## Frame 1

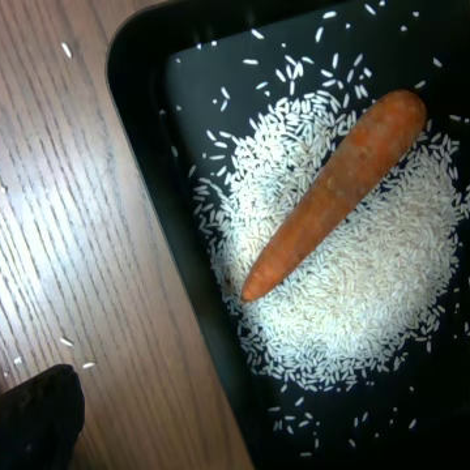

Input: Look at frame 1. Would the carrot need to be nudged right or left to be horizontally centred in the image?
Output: left
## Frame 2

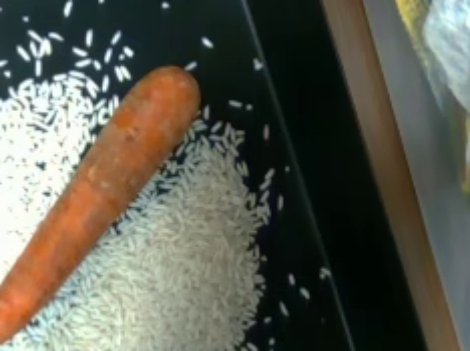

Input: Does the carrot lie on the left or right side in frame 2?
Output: left
